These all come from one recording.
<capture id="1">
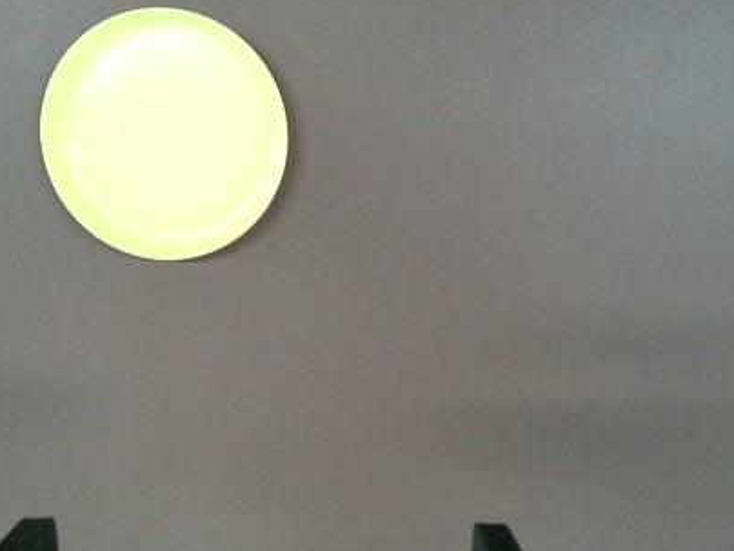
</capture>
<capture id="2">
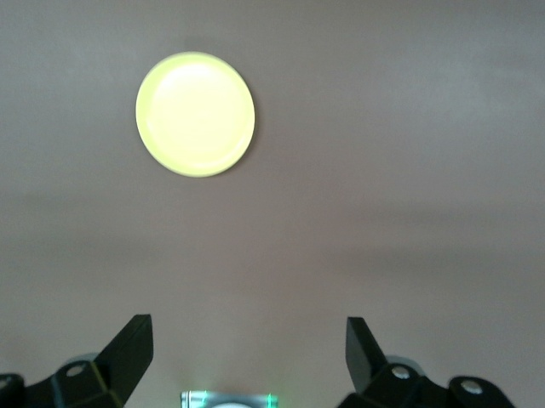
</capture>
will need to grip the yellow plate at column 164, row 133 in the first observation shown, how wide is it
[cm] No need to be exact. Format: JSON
{"answer_cm": 19}
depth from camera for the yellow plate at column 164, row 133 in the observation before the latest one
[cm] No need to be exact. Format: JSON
{"answer_cm": 53}
